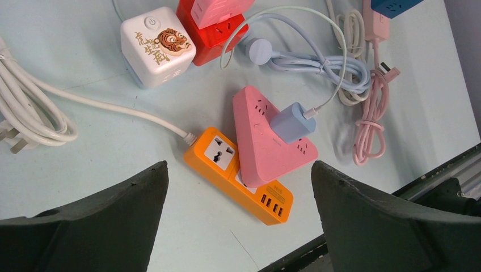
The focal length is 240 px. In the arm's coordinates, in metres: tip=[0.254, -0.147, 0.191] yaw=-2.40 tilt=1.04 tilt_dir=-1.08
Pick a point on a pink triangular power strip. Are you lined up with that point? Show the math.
Pink triangular power strip: pixel (271, 158)
Spot straight below the gripper: (189, 167)
Offset right in the picture ≈ 0.095 m
Offset up in the picture ≈ 0.009 m
Picture right, in the arm's axes = (cos(yaw), sin(yaw)) = (cos(-2.40), sin(-2.40)) = (-0.737, -0.675)
Picture up, in the arm's axes = (-sin(yaw), cos(yaw)) = (0.675, -0.737)
Move = offset right × picture right + offset up × picture up = 0.095 × (-0.737, -0.675) + 0.009 × (0.675, -0.737) = (-0.064, -0.071) m
Goal = tip + move = (0.254, -0.147) + (-0.064, -0.071) = (0.190, -0.218) m
Length of the move = √((-0.064)² + (-0.071)²) = 0.096 m
Lined up (within 0.02 m)? 0.096 ≥ 0.02, so no
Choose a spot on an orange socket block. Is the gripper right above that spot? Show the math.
Orange socket block: pixel (211, 156)
Spot straight below the gripper: (189, 167)
Offset right in the picture ≈ 0.022 m
Offset up in the picture ≈ 0.012 m
Picture right, in the arm's axes = (cos(yaw), sin(yaw)) = (cos(-2.40), sin(-2.40)) = (-0.737, -0.675)
Picture up, in the arm's axes = (-sin(yaw), cos(yaw)) = (0.675, -0.737)
Move = offset right × picture right + offset up × picture up = 0.022 × (-0.737, -0.675) + 0.012 × (0.675, -0.737) = (-0.008, -0.024) m
Goal = tip + move = (0.254, -0.147) + (-0.008, -0.024) = (0.246, -0.171) m
Length of the move = √((-0.008)² + (-0.024)²) = 0.025 m
Lined up (within 0.02 m)? 0.025 ≥ 0.02, so no
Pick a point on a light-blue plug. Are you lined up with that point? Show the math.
Light-blue plug: pixel (291, 126)
Spot straight below the gripper: (189, 167)
Offset right in the picture ≈ 0.117 m
Offset up in the picture ≈ 0.050 m
Picture right, in the arm's axes = (cos(yaw), sin(yaw)) = (cos(-2.40), sin(-2.40)) = (-0.737, -0.675)
Picture up, in the arm's axes = (-sin(yaw), cos(yaw)) = (0.675, -0.737)
Move = offset right × picture right + offset up × picture up = 0.117 × (-0.737, -0.675) + 0.050 × (0.675, -0.737) = (-0.052, -0.116) m
Goal = tip + move = (0.254, -0.147) + (-0.052, -0.116) = (0.202, -0.263) m
Length of the move = √((-0.052)² + (-0.116)²) = 0.127 m
Lined up (within 0.02 m)? 0.127 ≥ 0.02, so no
